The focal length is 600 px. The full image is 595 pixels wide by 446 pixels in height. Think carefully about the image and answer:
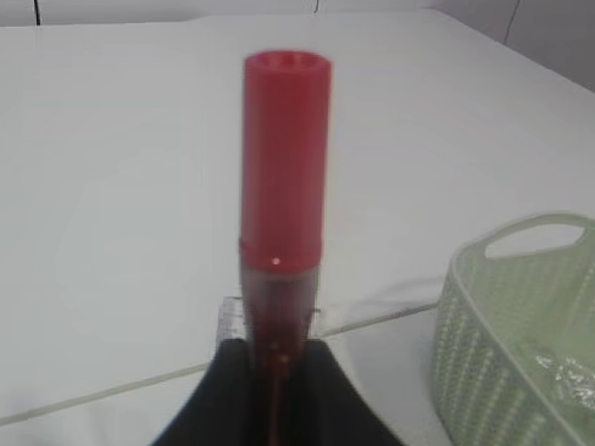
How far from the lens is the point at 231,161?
1.734ft

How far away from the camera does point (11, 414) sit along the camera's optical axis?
297mm

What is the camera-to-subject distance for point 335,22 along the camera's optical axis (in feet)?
2.92

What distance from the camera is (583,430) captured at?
32.7cm

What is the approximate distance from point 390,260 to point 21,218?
0.27m

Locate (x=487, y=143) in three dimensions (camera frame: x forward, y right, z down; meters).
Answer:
(0.630, 0.194, -0.082)

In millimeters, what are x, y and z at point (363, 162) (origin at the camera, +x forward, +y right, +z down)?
(563, 62, -56)

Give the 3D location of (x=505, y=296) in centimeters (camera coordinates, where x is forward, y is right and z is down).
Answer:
(35.3, 11.9, 4.2)

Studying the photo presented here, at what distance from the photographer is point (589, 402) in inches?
12.58

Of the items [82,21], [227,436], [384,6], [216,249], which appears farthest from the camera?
[384,6]

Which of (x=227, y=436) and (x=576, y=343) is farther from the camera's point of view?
(x=576, y=343)

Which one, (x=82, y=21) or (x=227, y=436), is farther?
(x=82, y=21)

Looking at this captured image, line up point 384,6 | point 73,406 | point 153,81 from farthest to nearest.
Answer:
point 384,6 → point 153,81 → point 73,406

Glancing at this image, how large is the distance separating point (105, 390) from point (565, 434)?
220mm

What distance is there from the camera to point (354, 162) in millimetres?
560

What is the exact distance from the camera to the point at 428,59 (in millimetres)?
813

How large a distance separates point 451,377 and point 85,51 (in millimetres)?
564

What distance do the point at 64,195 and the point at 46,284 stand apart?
0.335 feet

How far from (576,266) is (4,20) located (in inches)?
26.99

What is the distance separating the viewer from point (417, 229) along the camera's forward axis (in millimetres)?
486

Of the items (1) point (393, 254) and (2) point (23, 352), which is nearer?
(2) point (23, 352)

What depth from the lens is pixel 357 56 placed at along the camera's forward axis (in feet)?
2.58

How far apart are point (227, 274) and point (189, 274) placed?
0.084 ft
